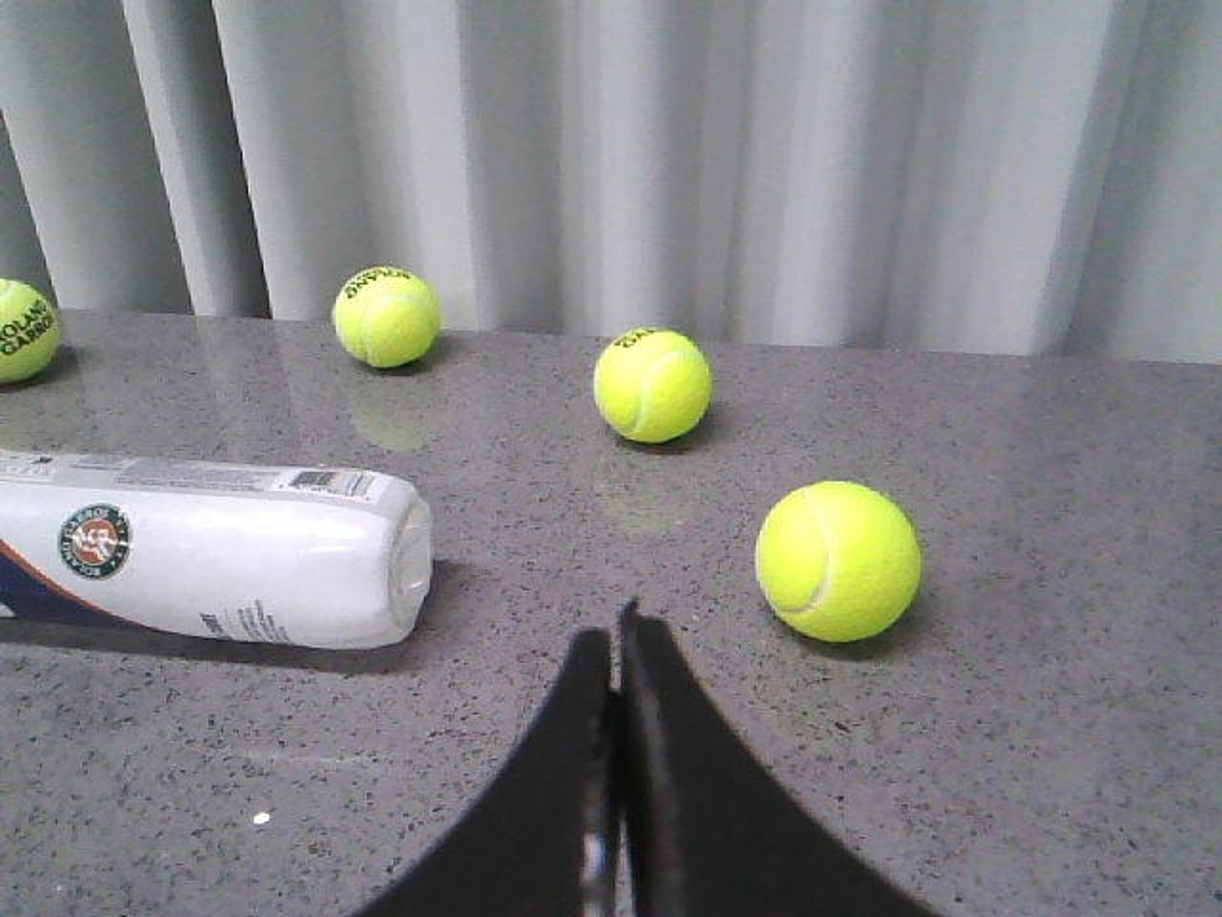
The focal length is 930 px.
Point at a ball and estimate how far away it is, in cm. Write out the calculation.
Pixel: (837, 549)
Opposite edges: (755, 561), (921, 561)
Apparent span = 921 - 755 = 166 px
Real span ≈ 6.6 cm
Depth = focal length × real span / apparent span = 930 × 6.6 / 166 = 37.0 cm
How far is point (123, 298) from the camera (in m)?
0.743
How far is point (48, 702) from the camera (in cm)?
36.9
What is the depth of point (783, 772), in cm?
33.4
